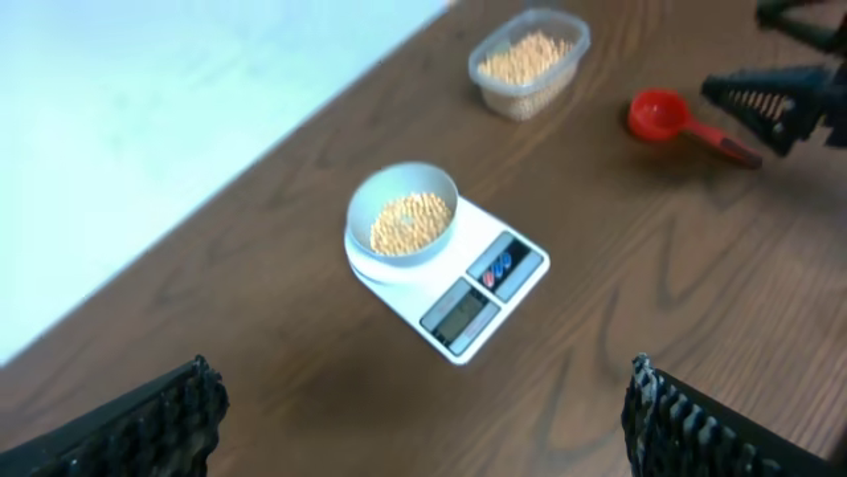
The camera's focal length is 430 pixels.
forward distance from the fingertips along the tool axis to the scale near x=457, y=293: 31.0 centimetres
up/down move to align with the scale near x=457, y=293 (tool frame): down 17.8 centimetres
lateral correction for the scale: right
